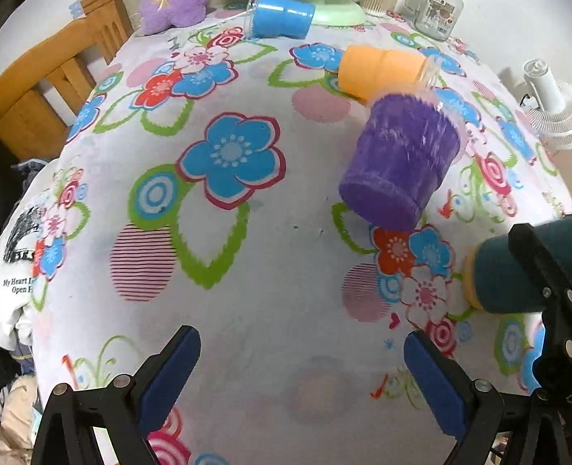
Does the gap between the lens and the purple cup at (401, 162) exceed 0.2 meters? Write 1 for yes and 0 for no.
0
Who is nearer to the camera, the teal cup at (506, 278) or the point at (181, 207)?
The teal cup at (506, 278)
Between the point at (373, 449) and the point at (495, 322), which is further from where the shot was taken?
The point at (495, 322)
Checking: how far is the point at (373, 449) from the point at (297, 410) (meters)?
0.063 meters
Is the floral tablecloth at (237, 257) less than 0.2 meters out from the lens? Write 1 for yes and 0 for no.
1
Compute the depth of the point at (241, 348) in camera coordinates. Use meters.
0.139 meters
How far from the camera would you say the point at (297, 410) is (meters)?
0.125 meters
